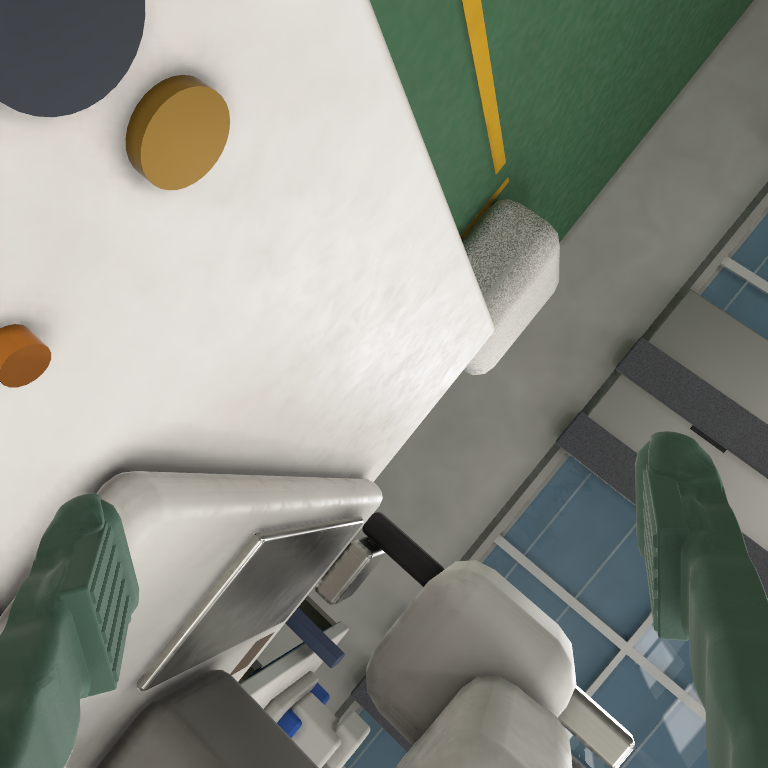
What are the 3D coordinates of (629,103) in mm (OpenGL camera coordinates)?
(1429, 1633, -4010)

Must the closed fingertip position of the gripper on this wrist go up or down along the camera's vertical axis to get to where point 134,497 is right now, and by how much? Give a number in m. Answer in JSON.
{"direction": "down", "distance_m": 0.053}

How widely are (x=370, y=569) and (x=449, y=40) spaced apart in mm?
1644

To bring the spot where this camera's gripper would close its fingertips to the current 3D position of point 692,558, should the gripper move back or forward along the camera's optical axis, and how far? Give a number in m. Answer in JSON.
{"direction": "back", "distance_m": 0.047}

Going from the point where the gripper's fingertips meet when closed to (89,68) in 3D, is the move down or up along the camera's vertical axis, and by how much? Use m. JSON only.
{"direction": "up", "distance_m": 0.170}

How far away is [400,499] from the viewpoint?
16.144ft

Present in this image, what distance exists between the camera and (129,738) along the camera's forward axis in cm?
82.0

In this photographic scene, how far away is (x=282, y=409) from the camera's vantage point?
0.750m

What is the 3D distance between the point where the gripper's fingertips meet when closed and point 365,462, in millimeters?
1035

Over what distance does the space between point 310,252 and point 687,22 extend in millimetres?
4212

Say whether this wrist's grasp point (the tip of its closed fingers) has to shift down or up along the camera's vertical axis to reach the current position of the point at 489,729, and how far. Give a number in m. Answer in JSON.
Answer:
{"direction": "down", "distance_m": 0.314}

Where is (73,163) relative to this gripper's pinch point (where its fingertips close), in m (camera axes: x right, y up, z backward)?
(-0.151, 0.142, -0.164)

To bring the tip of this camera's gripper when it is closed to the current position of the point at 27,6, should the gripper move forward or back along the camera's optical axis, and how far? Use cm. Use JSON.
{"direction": "forward", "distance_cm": 8.6}

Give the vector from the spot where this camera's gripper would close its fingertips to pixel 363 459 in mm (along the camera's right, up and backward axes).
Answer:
(-34, -95, -1004)

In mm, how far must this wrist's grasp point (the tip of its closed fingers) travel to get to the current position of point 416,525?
4797

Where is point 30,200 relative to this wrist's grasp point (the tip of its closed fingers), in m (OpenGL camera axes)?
(-0.169, 0.123, -0.158)

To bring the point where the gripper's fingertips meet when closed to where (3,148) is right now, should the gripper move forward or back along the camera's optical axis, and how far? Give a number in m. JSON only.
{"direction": "forward", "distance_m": 0.130}

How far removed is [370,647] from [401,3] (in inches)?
164.16

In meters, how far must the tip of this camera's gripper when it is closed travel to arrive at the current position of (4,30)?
0.234

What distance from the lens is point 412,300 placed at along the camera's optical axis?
2.803 ft
